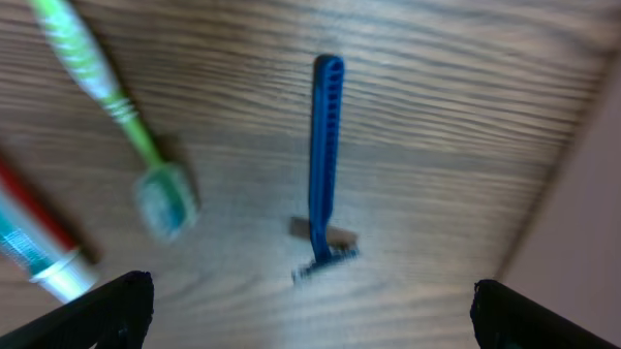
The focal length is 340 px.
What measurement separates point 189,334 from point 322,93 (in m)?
0.18

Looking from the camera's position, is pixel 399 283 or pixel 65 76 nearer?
pixel 65 76

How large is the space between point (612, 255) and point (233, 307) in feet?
0.66

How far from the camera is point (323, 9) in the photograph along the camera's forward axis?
0.14 m

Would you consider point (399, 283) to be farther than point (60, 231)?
Yes

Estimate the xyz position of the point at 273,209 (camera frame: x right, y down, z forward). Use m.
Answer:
(-0.020, 0.019, 0.184)

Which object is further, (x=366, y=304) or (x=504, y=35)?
(x=366, y=304)

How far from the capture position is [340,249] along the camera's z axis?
0.20m

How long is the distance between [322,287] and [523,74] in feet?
0.53

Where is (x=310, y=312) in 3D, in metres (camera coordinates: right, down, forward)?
(0.000, 0.090, 0.219)

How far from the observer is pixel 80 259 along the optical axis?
0.573 feet

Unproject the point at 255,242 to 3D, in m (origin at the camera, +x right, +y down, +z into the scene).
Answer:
(-0.031, 0.039, 0.192)

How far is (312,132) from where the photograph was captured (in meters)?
0.17

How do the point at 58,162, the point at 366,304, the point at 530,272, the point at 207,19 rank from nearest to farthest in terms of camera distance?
the point at 207,19 < the point at 58,162 < the point at 530,272 < the point at 366,304

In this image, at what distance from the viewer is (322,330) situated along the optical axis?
0.23 meters

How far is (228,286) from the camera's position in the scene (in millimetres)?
205

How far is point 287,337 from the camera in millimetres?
228

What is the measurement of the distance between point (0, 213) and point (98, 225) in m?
0.04

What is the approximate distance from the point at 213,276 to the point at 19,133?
0.12m

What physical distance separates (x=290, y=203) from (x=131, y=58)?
0.335 ft

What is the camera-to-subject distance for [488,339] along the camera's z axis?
86mm

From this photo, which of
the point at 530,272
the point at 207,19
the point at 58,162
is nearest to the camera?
the point at 207,19

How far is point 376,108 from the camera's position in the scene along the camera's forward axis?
163 mm
